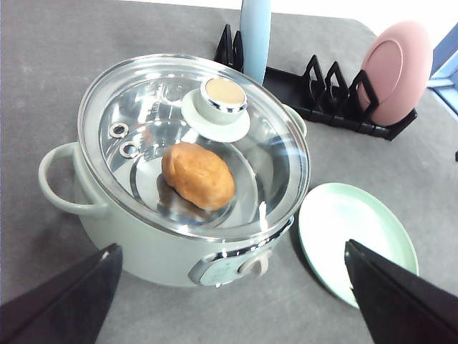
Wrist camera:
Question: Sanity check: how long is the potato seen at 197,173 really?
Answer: Approx. 9.1 cm

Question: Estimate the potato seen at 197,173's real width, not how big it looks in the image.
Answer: Approx. 6.1 cm

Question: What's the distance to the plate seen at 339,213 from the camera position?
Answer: Approx. 54.0 cm

